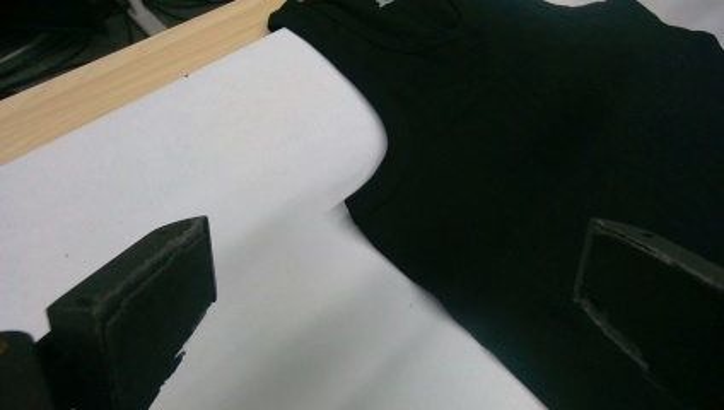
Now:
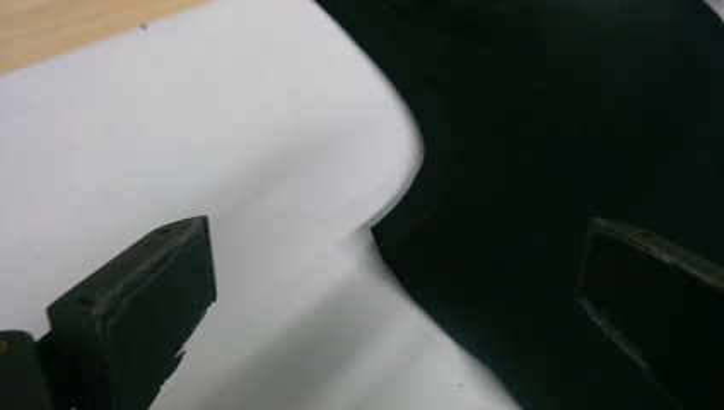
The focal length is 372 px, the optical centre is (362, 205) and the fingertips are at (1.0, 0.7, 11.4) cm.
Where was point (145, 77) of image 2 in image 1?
[189, 111]
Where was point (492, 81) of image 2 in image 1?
[445, 89]
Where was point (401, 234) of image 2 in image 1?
[367, 204]
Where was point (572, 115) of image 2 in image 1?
[511, 110]
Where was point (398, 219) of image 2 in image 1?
[366, 195]
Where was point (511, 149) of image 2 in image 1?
[457, 140]
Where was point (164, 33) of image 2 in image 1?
[201, 78]
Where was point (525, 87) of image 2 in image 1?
[472, 92]
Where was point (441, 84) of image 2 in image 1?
[403, 96]
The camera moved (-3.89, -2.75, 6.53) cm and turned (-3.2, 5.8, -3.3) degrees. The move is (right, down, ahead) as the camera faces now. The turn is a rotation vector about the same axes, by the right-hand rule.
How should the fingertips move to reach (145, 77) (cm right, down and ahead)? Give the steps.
Same point in image 1: (189, 111)
Lens distortion: small
With the camera's turn undone = (189, 111) rotated by (3.2, -5.8, 3.3) degrees = (144, 71)
Disparity in y = 71 − 77 = -6 px, too small to triangulate
Depth by eye ≈ 20.1 cm
Right of the camera = (x − centre x) × depth ÷ focal length = (145 − 362) × 20.1 ÷ 372 = -11.7 cm
Down from the camera = (y − centre y) × depth ÷ focal length = (77 − 205) × 20.1 ÷ 372 = -6.9 cm
From the fingertips = (right, down, depth) − fingertips = (-11.7, -6.9, 20.1) − (1.0, 0.7, 11.4) = (-12.7, -7.6, 8.7) cm
If I closed now, would that point be between the fingertips? no
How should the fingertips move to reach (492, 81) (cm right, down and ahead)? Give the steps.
Same point in image 1: (445, 89)
Lens distortion: small
With the camera's turn undone = (445, 89) rotated by (3.2, -5.8, 3.3) degrees = (414, 72)
Disparity in x = 414 − 492 = -78 px
Pixels from centre = 414 − 362 = 52 px
Depth = (focal length × move right − pixels from centre × move ahead) ÷ disparity = (372 × (-3.89) − 52 × 6.53) ÷ (-78) = (-1447.08 − 339.56) ÷ (-78) = -1786.64 ÷ (-78) = 22.9 cm
Right of the camera = (x − centre x) × depth ÷ focal length = (492 − 362) × 22.9 ÷ 372 = 8.0 cm
Down from the camera = (y − centre y) × depth ÷ focal length = (81 − 205) × 22.9 ÷ 372 = -7.6 cm
From the fingertips = (right, down, depth) − fingertips = (8.0, -7.6, 22.9) − (1.0, 0.7, 11.4) = (7.0, -8.3, 11.5) cm
If I closed now, would that point be between the fingertips? no
